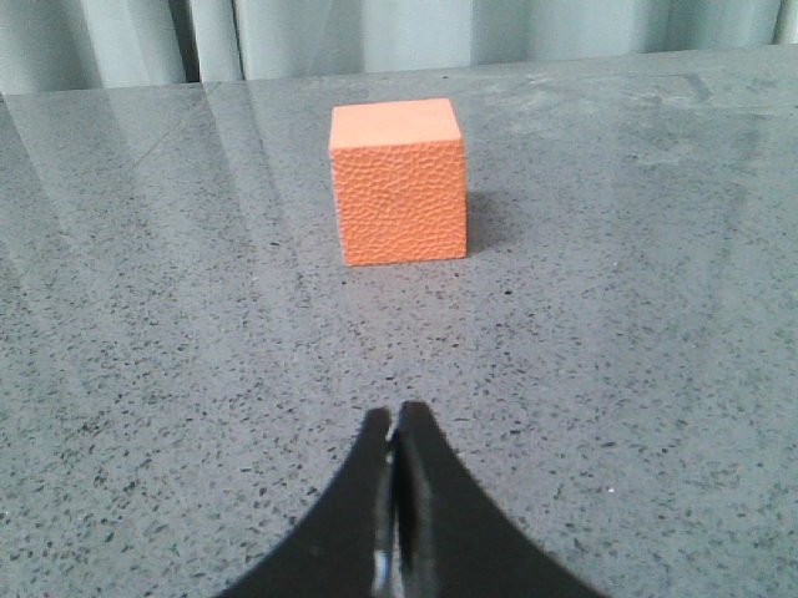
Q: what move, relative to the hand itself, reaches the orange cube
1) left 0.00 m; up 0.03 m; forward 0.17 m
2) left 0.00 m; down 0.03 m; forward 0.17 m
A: 1
